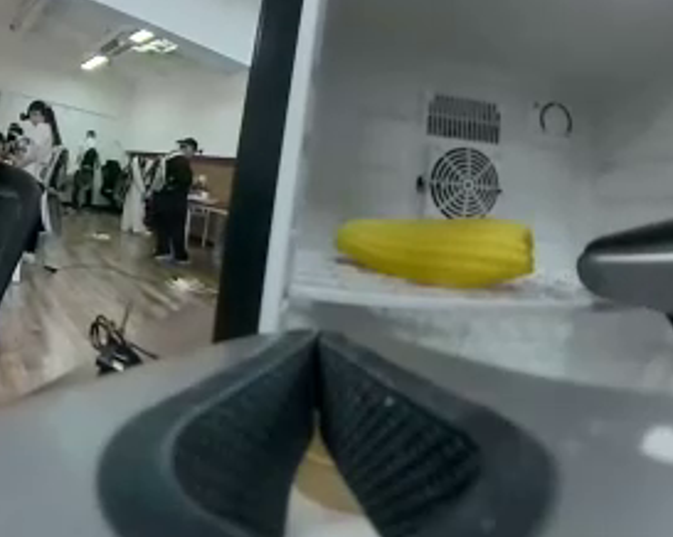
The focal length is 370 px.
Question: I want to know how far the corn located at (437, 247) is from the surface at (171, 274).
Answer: 3.516 metres

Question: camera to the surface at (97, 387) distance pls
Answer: 0.077 metres

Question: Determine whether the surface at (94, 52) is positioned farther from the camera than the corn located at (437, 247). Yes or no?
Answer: Yes

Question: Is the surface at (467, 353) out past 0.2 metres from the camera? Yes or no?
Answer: Yes

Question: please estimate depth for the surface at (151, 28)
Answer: 2.229 metres

